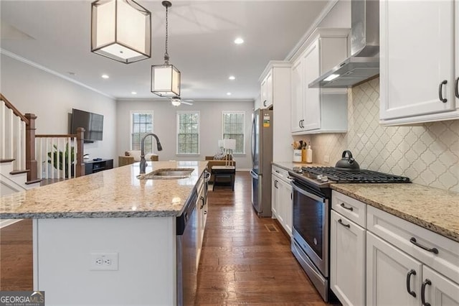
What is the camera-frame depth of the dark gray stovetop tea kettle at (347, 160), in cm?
231.8
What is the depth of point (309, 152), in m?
3.60
